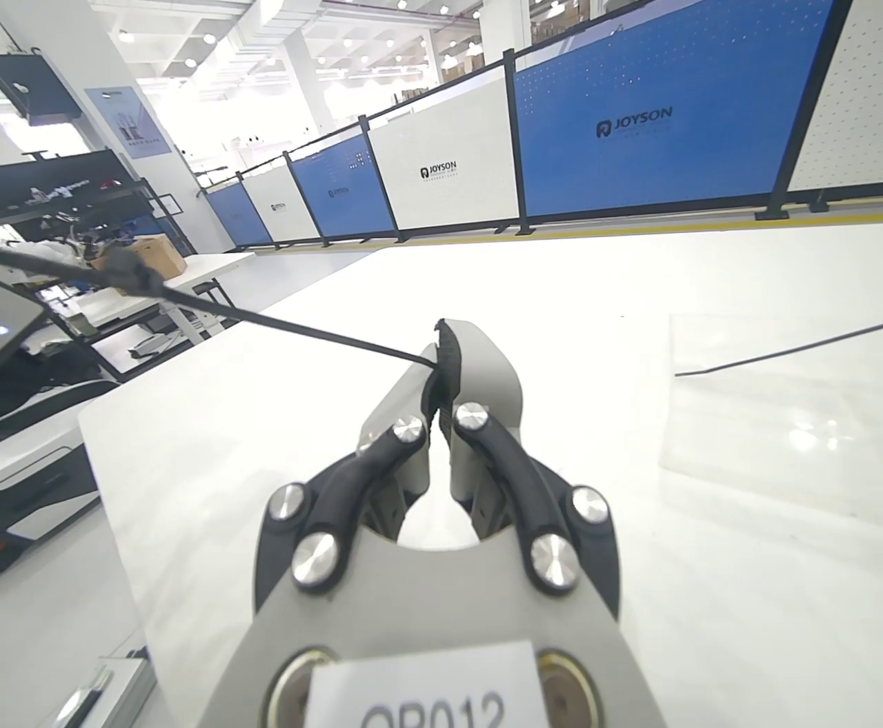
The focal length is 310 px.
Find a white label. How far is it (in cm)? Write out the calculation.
Position in the image: (477, 686)
Opposite edges: (310, 684), (539, 684)
Span in pixels = 539 - 310 = 229 px
Actual span ~ 3.2 cm
Depth = focal length * actual span / span in pixels = 310 * 3.2 / 229 = 4.3 cm
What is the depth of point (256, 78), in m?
3.82
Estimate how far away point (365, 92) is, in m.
4.35
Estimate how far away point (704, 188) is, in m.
1.34
